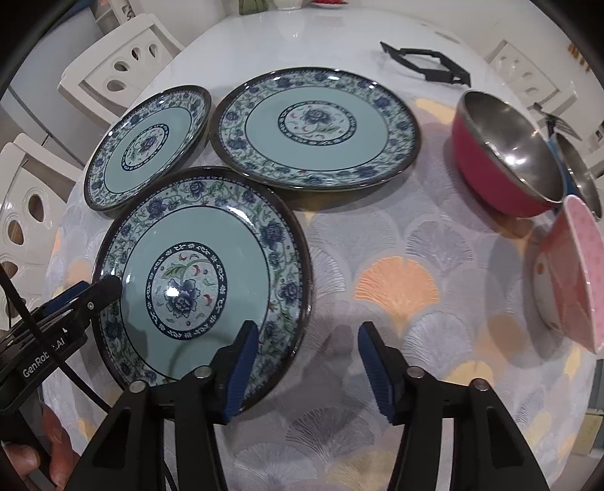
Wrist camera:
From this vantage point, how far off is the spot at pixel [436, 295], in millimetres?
about 135 millimetres
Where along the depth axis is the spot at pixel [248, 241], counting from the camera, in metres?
about 0.149 metres
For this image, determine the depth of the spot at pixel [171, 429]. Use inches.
about 4.6 inches
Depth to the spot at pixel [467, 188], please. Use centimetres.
about 15.5 centimetres
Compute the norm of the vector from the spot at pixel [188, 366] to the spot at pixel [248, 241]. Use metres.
about 0.092 metres
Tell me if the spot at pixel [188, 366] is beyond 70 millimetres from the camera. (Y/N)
Y
